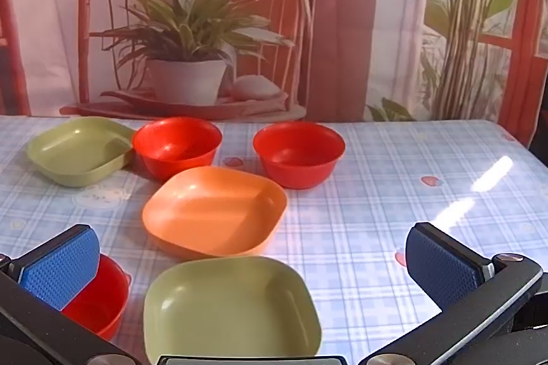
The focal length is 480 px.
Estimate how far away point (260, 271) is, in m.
0.44
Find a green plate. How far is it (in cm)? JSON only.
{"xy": [226, 306], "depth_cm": 41.4}
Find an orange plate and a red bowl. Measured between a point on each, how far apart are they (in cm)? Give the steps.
Orange plate: at (208, 212), depth ~ 54.7 cm
Red bowl: at (290, 146), depth ~ 63.9 cm
Offset in the image plane ~ 12.4 cm
Depth offset = 63.9 - 54.7 = 9.2 cm
Straight-line distance = sqrt(offset in the image plane**2 + depth offset**2) = sqrt(12.4**2 + 9.2**2) = 15.4 cm
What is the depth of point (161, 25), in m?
0.80
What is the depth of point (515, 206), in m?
0.55
